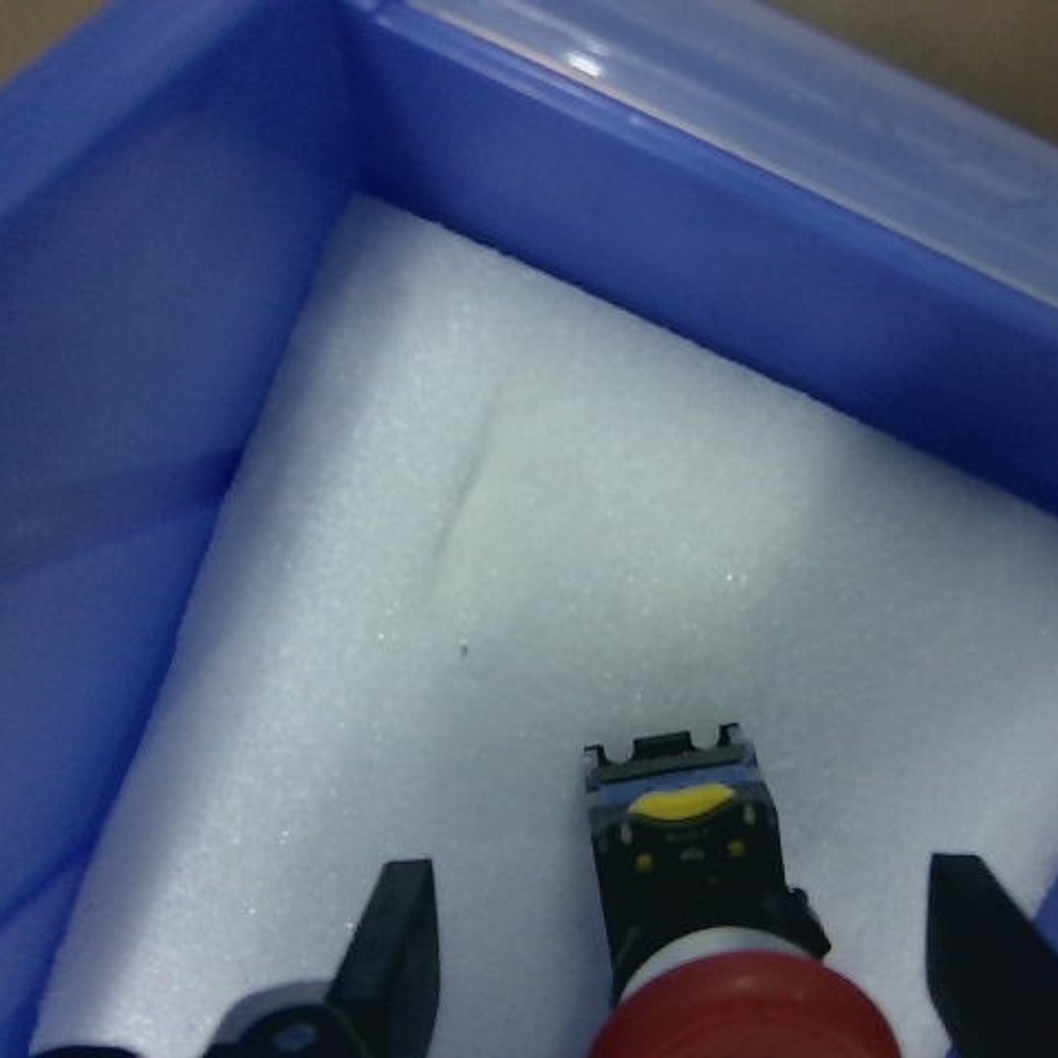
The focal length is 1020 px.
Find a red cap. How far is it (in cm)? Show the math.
Position in the image: (739, 1003)
Edges: (620, 1005), (873, 1005)
Span in the image = 873 − 620 = 253 px
Actual span ≈ 2.9 cm
Depth = focal length × actual span / span in the image = 1020 × 2.9 / 253 = 11.7 cm
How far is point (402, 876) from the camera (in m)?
0.145
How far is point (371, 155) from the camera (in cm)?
17.1
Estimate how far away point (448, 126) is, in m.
0.155
